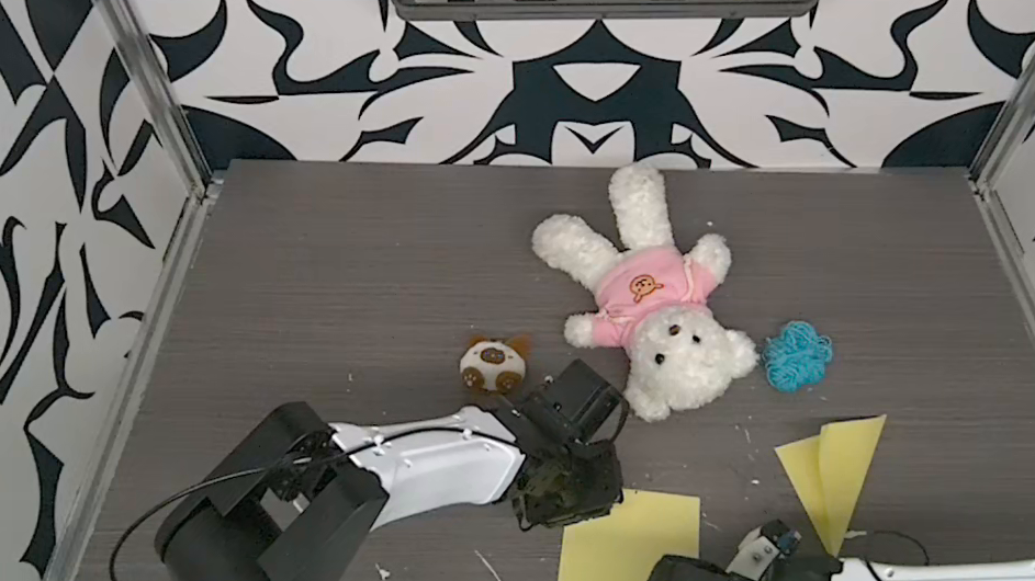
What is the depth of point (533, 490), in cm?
69.8
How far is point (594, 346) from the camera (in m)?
1.017
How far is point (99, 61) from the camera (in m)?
1.030
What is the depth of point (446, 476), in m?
0.572
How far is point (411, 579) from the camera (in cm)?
86.4
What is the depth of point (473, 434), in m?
0.619
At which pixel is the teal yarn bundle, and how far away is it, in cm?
(797, 360), 100.0 cm
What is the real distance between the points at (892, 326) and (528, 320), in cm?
46.0
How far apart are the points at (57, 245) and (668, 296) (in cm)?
69.8
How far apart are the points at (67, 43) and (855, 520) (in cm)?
103.5
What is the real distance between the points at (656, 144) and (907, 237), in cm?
38.6
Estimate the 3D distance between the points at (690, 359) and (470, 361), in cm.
26.0
